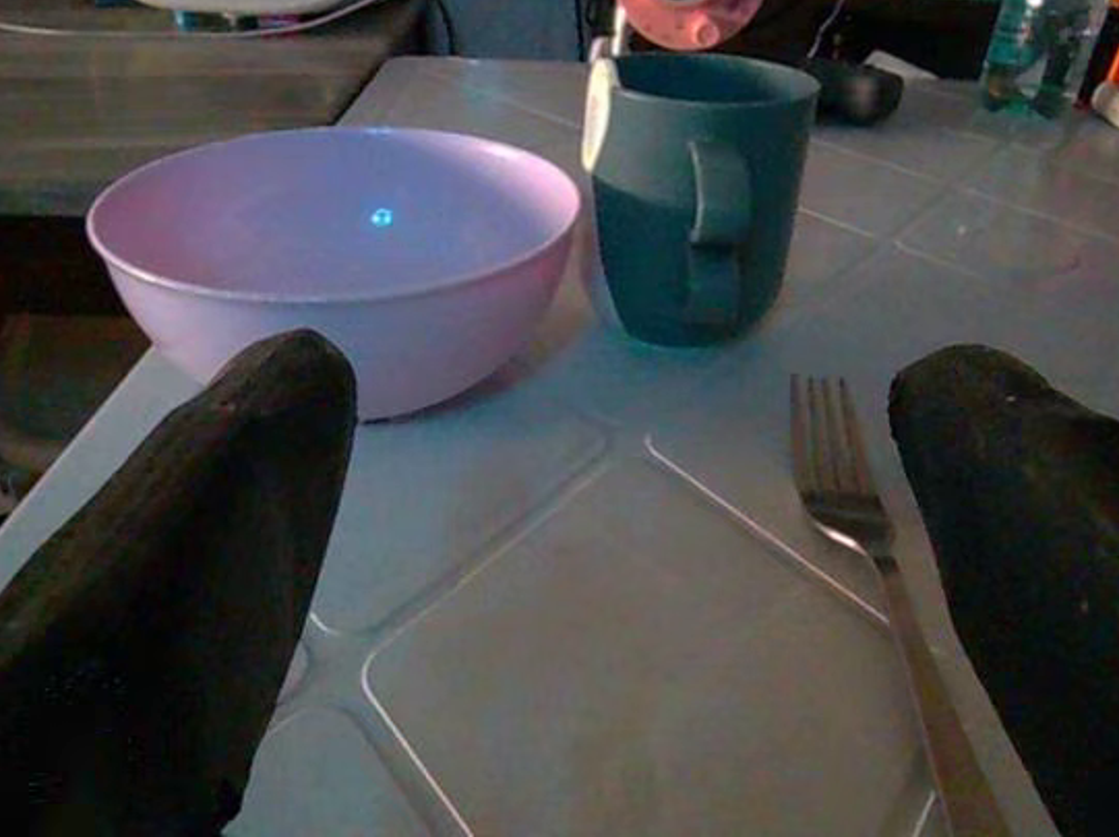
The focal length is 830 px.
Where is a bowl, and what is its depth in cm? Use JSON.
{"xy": [404, 242], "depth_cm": 29.4}
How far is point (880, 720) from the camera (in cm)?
17.0
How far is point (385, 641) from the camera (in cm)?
18.0
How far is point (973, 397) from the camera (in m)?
0.086
